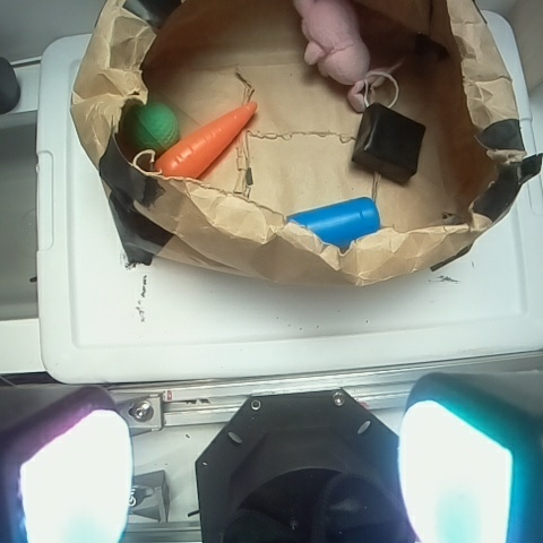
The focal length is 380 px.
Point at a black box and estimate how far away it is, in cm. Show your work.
Position in the image: (387, 147)
Edge pixels: (358, 129), (418, 157)
Apparent size = sqrt((418 - 358)**2 + (157 - 129)**2) = 66 px
Real size ~ 4.9 cm
Depth = focal length * real size / apparent size = 380 * 4.9 / 66 = 28.2 cm
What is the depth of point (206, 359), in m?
0.29
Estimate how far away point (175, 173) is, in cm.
27.8
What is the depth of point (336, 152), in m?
0.30
